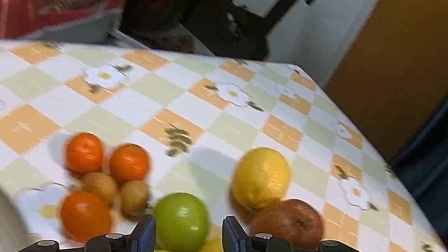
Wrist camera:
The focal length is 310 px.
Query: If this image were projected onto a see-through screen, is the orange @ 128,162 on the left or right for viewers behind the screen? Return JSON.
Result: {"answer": "right"}
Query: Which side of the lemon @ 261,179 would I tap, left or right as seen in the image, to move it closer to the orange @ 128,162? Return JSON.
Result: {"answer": "right"}
